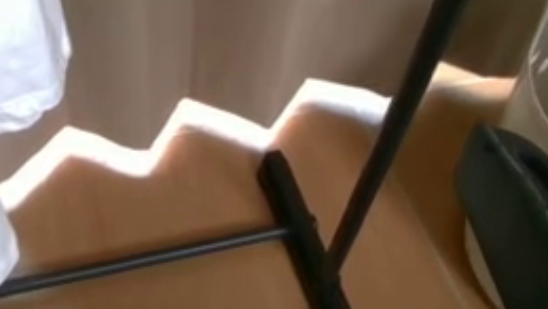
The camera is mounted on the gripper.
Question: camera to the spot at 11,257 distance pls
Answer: 0.462 m

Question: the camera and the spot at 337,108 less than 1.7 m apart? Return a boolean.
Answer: true

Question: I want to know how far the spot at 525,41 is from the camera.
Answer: 1.104 m

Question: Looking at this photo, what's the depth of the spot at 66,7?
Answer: 0.737 m

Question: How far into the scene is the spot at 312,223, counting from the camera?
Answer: 0.934 m

